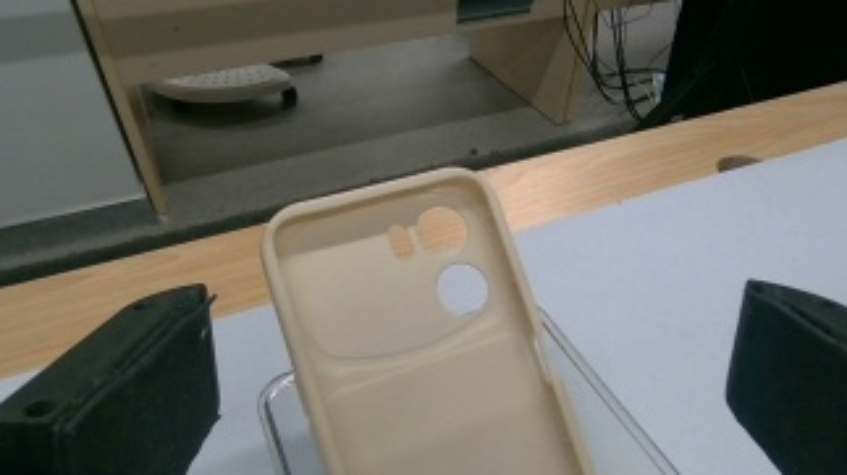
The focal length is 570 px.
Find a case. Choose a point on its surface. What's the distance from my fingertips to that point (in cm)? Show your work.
Where the fingertips would meet: pixel (465, 305), depth: about 11.2 cm
Case: pixel (444, 402), depth: about 18.3 cm
Forward = object depth - fingertip depth = 18.3 - 11.2 = 7.1 cm
Right of the fingertips: about 0.0 cm
Down from the fingertips: about 3.6 cm
Straight-line distance = sqrt(forward^2 + right^2 + down^2) = sqrt(7.1^2 + 0.0^2 + 3.6^2) = 8.0 cm
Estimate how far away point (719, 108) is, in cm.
142.5
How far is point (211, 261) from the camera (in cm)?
35.6
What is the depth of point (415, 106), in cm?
180.3
